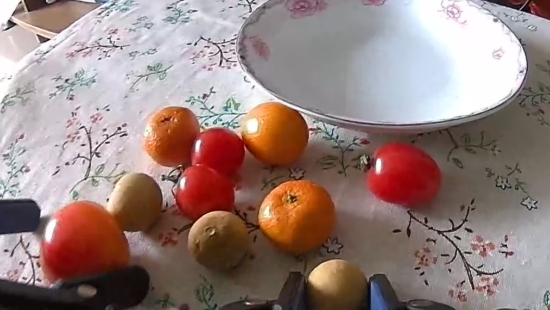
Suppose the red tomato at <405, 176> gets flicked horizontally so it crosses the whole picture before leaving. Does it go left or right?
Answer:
left
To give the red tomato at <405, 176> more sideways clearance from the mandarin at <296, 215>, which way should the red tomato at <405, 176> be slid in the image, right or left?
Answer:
right
